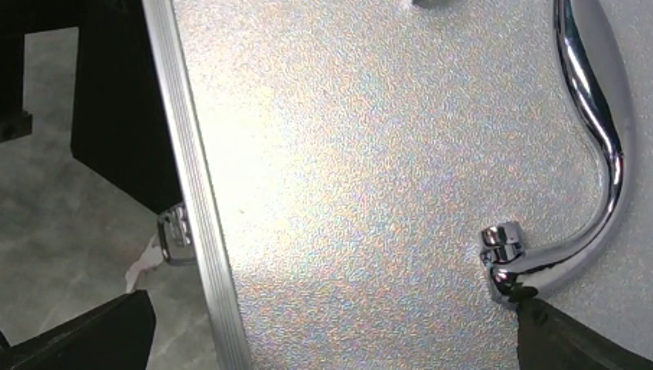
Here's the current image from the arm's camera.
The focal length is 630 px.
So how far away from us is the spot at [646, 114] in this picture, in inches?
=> About 6.0 inches.
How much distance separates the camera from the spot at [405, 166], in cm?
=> It's roughly 16.4 centimeters from the lens.
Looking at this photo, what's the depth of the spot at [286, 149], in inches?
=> Somewhere near 6.7 inches.
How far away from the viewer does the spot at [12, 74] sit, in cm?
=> It's about 23.6 centimeters away.
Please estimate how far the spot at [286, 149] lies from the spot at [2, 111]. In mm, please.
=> Looks like 130 millimeters.
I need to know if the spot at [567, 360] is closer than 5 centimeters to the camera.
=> No.
